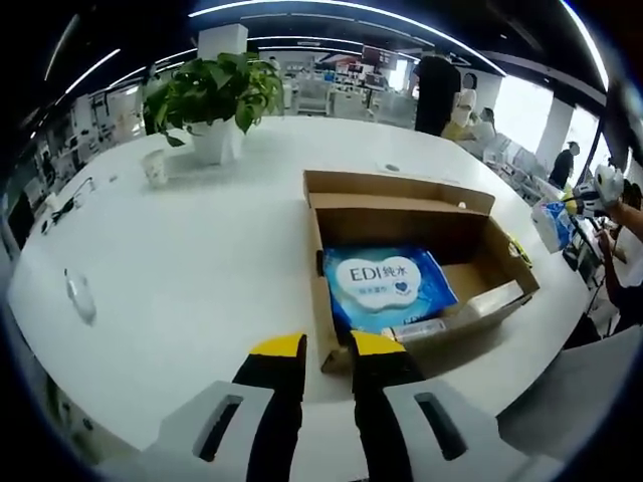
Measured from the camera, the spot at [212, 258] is 272 millimeters away.
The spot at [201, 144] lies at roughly 425 millimeters from the camera.
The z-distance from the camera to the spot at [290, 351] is 89 millimeters.
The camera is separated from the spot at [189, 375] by 155 millimeters.
